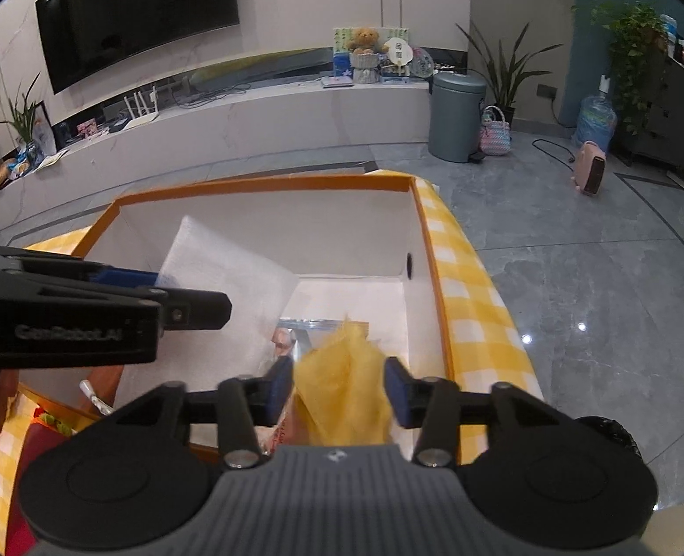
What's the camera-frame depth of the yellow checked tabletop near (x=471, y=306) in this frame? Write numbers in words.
Thirty centimetres
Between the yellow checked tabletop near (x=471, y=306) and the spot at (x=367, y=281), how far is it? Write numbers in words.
Ten centimetres
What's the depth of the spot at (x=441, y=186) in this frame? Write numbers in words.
One hundred twenty-two centimetres
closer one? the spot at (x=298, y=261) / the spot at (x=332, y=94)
The spot at (x=298, y=261)
